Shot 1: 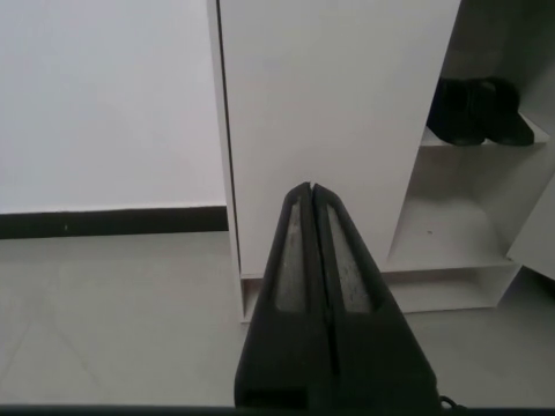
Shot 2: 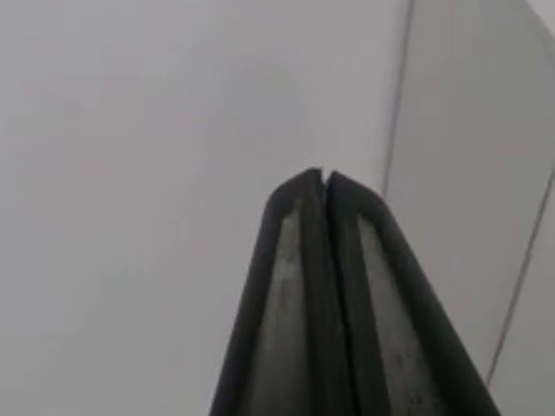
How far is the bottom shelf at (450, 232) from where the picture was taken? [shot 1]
About 678 mm.
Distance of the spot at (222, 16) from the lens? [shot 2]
Maybe 601 mm.
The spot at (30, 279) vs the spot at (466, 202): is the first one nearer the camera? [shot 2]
no
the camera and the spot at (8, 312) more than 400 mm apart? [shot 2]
yes
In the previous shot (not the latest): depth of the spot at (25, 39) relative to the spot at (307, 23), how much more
The spot at (25, 39) is 233 mm farther back.
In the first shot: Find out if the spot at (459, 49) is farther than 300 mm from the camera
yes
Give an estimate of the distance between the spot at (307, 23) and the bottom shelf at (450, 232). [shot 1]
Looks like 483 mm.
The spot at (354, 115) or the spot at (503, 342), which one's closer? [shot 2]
The spot at (503, 342) is closer.
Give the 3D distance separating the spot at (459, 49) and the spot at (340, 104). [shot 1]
I'd say 373 mm.
